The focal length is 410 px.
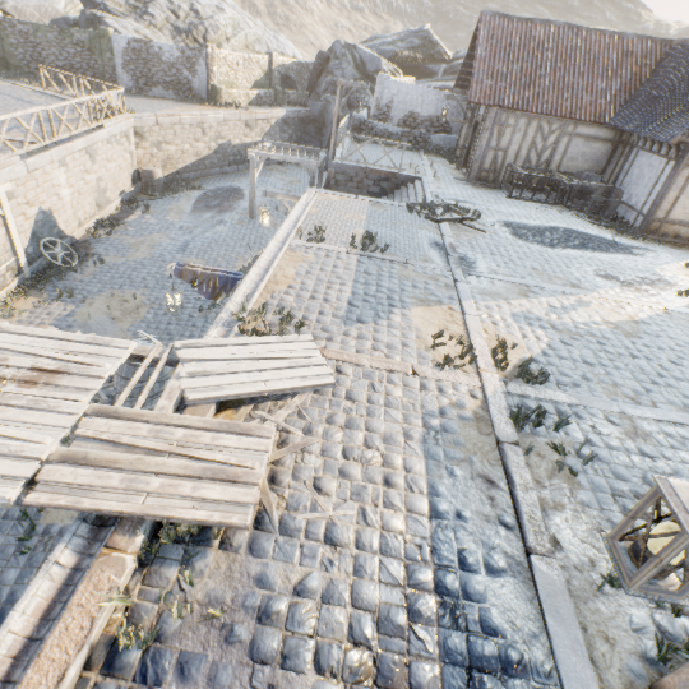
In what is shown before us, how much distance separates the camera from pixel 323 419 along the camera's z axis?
5239 mm

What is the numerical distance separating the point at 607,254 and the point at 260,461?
40.7 feet

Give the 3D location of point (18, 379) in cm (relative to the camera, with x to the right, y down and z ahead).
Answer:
(-377, 40, 462)

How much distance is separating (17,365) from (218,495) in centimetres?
310

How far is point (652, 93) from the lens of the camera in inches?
587

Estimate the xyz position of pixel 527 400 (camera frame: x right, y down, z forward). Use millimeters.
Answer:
(2705, 809, 6175)

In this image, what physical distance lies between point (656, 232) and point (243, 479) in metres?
16.3

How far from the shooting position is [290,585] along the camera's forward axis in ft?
11.9

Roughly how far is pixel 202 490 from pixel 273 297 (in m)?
4.21

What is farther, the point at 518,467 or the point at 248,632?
the point at 518,467

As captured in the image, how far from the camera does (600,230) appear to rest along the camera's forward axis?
564 inches

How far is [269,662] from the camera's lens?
3.17 m

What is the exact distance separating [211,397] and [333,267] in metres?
4.79

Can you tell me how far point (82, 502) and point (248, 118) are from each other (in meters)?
26.6

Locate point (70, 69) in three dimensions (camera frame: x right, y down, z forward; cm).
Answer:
(-1700, -1709, 2423)

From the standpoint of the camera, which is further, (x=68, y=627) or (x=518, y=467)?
(x=518, y=467)

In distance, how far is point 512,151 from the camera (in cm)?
1681

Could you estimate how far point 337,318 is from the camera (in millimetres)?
7213

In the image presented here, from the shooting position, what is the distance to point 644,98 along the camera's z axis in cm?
1503

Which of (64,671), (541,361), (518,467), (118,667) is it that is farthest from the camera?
(541,361)

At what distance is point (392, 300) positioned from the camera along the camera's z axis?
804 cm

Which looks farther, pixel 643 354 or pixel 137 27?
pixel 137 27

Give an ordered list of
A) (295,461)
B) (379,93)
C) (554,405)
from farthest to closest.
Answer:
1. (379,93)
2. (554,405)
3. (295,461)
